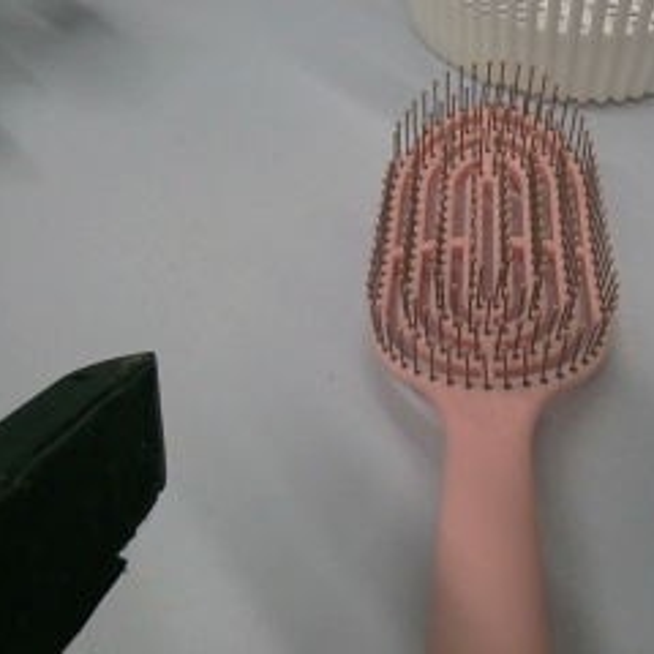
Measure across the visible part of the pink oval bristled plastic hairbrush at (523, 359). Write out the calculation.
Actual size ≈ 5.9 cm
Endpoints: (382, 359), (600, 359)
Size in the image = 600 - 382 = 218 px
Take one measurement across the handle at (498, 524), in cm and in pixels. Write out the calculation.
Actual size ≈ 2.1 cm
Endpoints: (440, 524), (538, 524)
Size in the image = 538 - 440 = 98 px
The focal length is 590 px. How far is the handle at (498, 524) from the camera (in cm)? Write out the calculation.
Distance = focal length × actual size / size in the image = 590 × 2.1 / 98 = 12.6 cm
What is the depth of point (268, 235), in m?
0.22
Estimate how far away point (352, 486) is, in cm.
15.9
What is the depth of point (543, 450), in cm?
15.9
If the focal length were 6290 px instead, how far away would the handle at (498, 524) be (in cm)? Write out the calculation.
Distance = focal length × actual size / size in the image = 6290 × 2.1 / 98 = 134.8 cm
